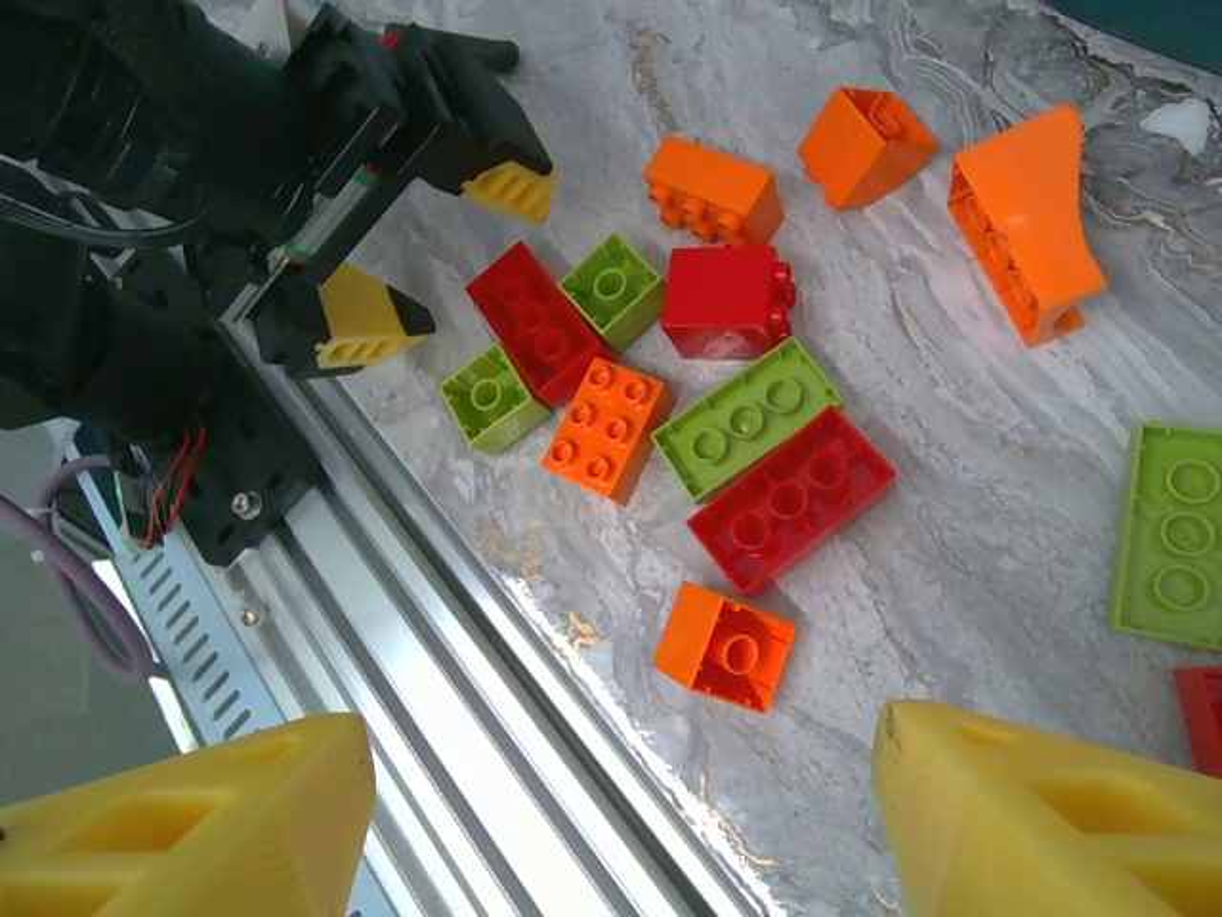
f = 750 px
> Treating the picture as a map oriented with north at the top, which is further south: the green brick seen at <722, 434> or the green lego seen at <613, 287>?
The green brick
> Would turning the camera left reduce the error in centring the small orange plastic brick seen at <1016, 209>?
No
> Looking at the front of a transparency of this image, is the green lego seen at <613, 287> on the left or right of the small orange plastic brick seen at <1016, 209>?
Left
> Measuring distance in pixels from the image's bottom edge, which of the green brick seen at <722, 434> or the green lego seen at <613, 287> is closer?
The green brick
